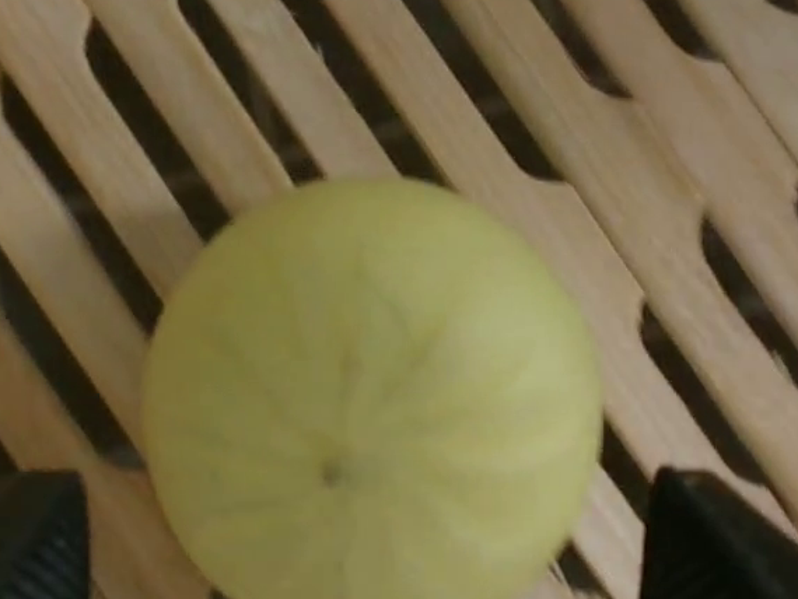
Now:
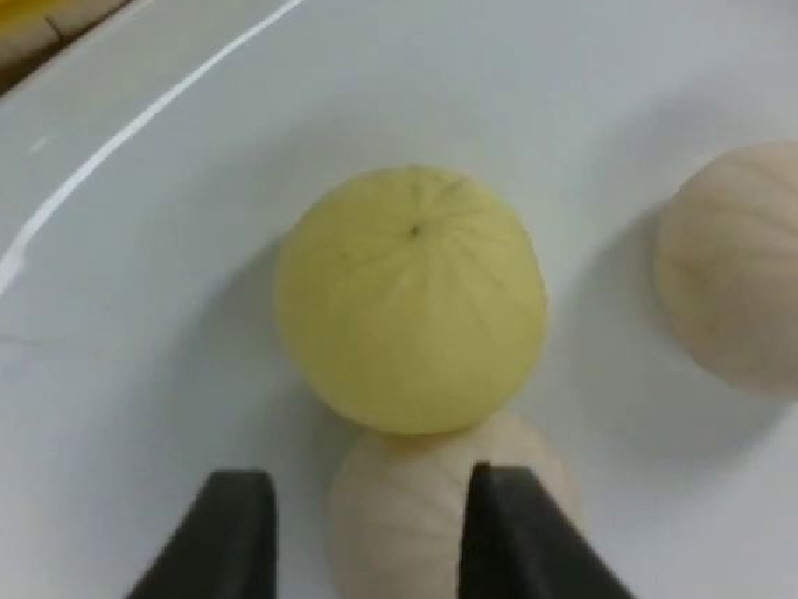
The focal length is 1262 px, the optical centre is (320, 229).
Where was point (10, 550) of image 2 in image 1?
out of view
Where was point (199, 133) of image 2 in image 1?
out of view
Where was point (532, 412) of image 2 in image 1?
out of view
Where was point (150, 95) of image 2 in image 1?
out of view
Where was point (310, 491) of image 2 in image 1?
out of view
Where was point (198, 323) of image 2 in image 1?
out of view
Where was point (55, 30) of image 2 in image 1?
out of view
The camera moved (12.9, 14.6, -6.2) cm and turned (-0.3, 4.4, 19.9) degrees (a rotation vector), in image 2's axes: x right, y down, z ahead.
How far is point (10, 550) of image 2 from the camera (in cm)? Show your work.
Match in image 1: out of view, so can't triangulate
Depth ≈ 25.1 cm
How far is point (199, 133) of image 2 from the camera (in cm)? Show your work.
Match in image 1: out of view, so can't triangulate
Depth ≈ 26.5 cm
